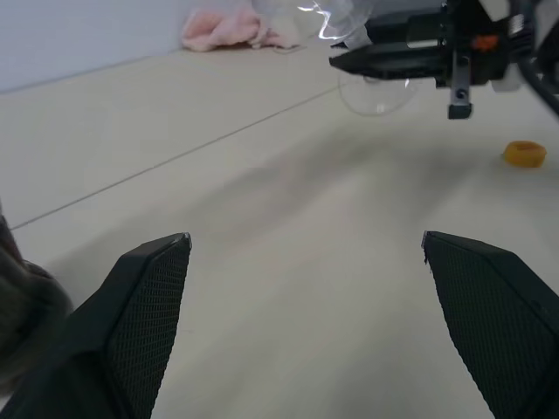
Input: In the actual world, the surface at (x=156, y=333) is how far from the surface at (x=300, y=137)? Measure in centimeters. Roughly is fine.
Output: 30cm
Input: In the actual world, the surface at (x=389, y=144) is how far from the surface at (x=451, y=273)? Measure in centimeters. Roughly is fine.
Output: 26cm
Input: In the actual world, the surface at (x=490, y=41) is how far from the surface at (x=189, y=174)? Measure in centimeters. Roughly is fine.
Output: 24cm
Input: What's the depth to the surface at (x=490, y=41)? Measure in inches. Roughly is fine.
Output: 8in
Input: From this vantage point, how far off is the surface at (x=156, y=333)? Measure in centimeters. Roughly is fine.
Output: 7cm
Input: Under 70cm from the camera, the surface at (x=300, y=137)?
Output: Yes
